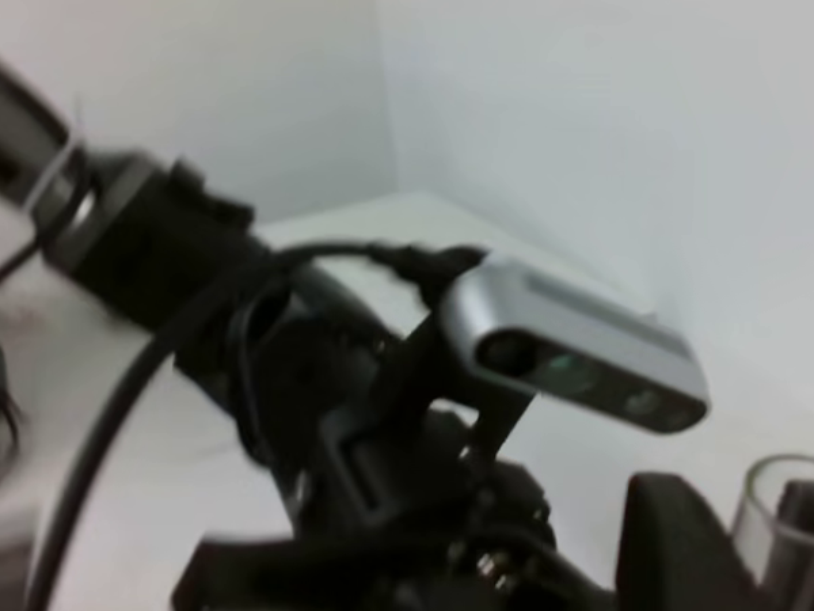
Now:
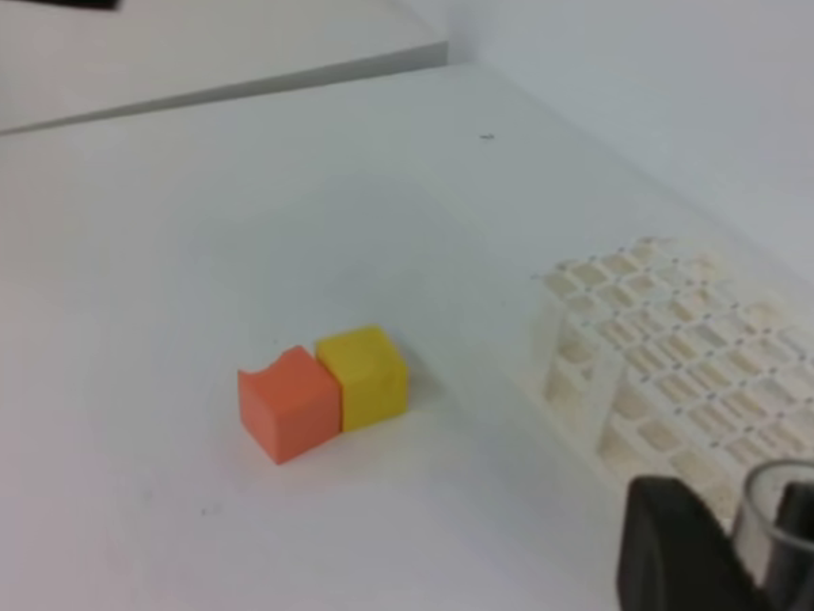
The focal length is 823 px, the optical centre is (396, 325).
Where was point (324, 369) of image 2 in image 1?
out of view
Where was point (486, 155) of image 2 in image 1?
[706, 443]
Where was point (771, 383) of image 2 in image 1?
out of view
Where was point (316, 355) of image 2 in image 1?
out of view
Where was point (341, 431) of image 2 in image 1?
out of view
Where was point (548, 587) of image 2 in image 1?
out of view
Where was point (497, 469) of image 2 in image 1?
out of view
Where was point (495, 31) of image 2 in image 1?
[704, 311]
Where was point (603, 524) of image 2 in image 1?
out of view
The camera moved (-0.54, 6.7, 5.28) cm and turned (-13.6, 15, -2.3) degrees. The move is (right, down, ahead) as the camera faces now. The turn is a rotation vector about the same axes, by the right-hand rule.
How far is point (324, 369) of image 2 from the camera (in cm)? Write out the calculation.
Match in image 1: out of view, so can't triangulate
Depth: about 39.4 cm
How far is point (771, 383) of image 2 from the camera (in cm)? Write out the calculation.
Match in image 1: out of view, so can't triangulate
Depth: about 35.4 cm
